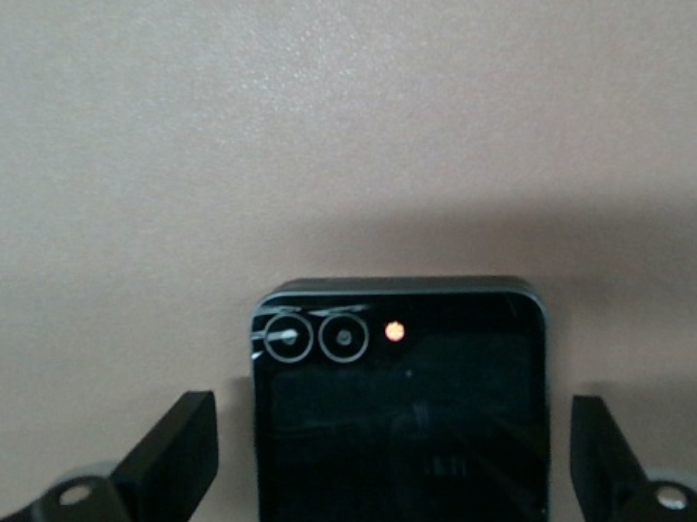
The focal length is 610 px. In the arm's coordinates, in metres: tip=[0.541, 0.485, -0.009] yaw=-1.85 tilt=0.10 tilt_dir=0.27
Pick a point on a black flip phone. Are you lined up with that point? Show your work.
Black flip phone: at (401, 405)
Going straight down, the gripper lands at: (399, 410)
Error right in the picture ≈ 0.003 m
Error up in the picture ≈ 0.010 m
Picture right, in the arm's axes = (cos(yaw), sin(yaw)) = (cos(-1.85), sin(-1.85)) = (-0.276, -0.961)
Picture up, in the arm's axes = (-sin(yaw), cos(yaw)) = (0.961, -0.276)
Move = error right · picture right + error up · picture up = 0.003 · (-0.276, -0.961) + 0.010 · (0.961, -0.276) = (0.009, -0.006) m
New position = tip + move = (0.541, 0.485) + (0.009, -0.006) = (0.550, 0.479) m
Length of the move = √(0.009² + (-0.006)²) = 0.011 m
Lined up (within 0.02 m)? 0.011 < 0.02, so yes
